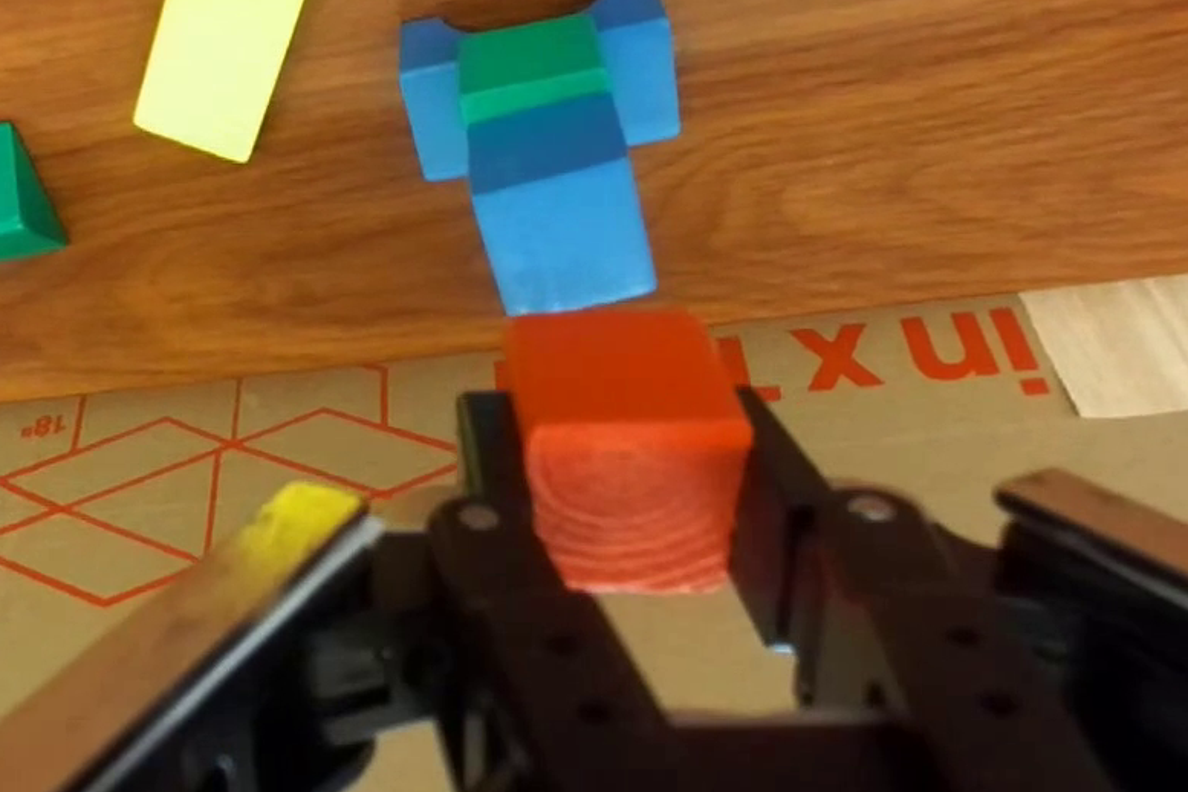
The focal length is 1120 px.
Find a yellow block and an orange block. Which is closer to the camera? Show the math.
Yellow block: pixel (231, 6), depth ≈ 25.9 cm
Orange block: pixel (619, 384), depth ≈ 15.7 cm
Comparison: 15.7 < 25.9
Closer: orange block
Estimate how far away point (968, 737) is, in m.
0.084
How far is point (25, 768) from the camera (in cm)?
8.8
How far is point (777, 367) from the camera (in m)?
0.338
